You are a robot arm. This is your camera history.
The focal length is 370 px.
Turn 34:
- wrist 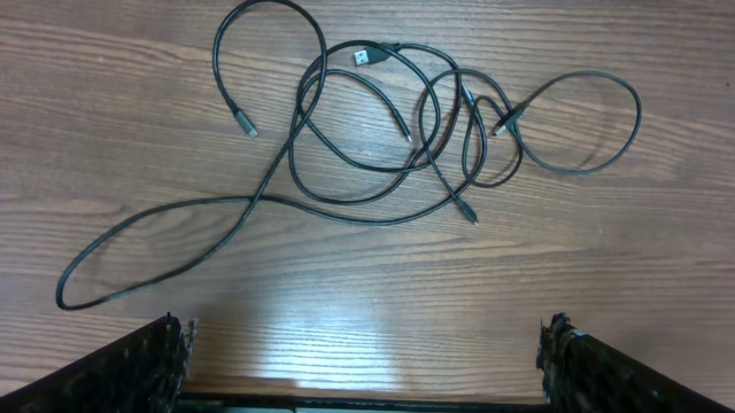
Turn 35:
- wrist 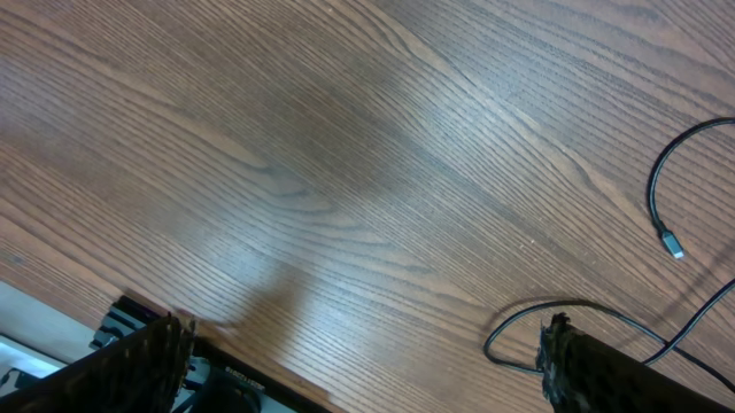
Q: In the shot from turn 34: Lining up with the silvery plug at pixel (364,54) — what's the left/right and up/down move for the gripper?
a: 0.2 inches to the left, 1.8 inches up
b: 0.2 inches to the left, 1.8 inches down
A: a
